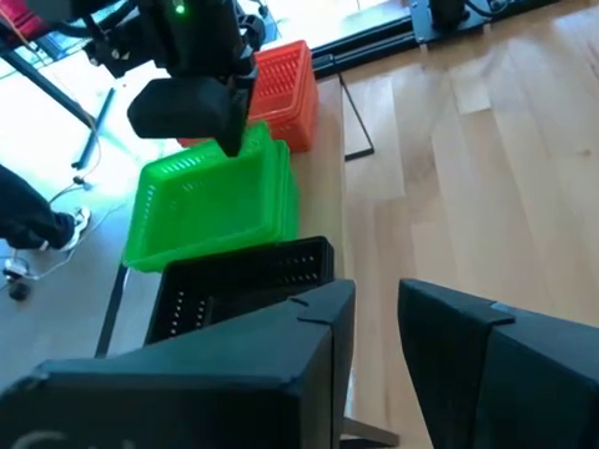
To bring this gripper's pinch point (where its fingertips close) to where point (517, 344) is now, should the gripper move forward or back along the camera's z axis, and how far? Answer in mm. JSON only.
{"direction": "back", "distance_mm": 54}

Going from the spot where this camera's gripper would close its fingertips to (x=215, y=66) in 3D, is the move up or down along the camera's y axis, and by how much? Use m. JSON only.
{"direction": "up", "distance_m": 0.144}

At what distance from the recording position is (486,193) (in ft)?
1.675

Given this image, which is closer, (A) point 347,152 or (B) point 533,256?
(B) point 533,256

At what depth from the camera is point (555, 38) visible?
1.938ft

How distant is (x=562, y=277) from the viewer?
41.8cm

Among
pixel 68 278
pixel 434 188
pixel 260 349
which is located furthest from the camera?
pixel 68 278

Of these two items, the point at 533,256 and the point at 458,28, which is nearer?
the point at 533,256

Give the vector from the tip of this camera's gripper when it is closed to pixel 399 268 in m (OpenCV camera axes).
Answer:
(0.109, 0.037, 0.405)

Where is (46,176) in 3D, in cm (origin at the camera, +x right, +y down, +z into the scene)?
(-181.0, -34.6, 309.8)

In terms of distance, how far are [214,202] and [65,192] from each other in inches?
112.02

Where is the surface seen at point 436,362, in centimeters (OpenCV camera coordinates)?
(2.7, 2.7, 7.6)

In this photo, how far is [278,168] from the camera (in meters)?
0.389

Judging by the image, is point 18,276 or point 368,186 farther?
point 18,276

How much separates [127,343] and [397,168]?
5.608ft

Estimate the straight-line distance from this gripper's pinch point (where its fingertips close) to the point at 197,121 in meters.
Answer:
0.220

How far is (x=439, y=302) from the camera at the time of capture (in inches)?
3.11

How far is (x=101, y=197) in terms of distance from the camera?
2662mm

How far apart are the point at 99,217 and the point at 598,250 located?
8.627 ft

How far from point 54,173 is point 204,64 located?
10.590 ft

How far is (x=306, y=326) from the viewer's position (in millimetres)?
65

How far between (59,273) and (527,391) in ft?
9.068

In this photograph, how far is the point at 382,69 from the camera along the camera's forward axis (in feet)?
2.394

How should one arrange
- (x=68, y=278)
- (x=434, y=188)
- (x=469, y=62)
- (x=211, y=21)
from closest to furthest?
(x=211, y=21) < (x=434, y=188) < (x=469, y=62) < (x=68, y=278)

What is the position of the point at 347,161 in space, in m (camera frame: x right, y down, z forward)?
(0.079, -0.101, 0.650)

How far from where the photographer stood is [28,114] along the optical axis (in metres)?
3.875
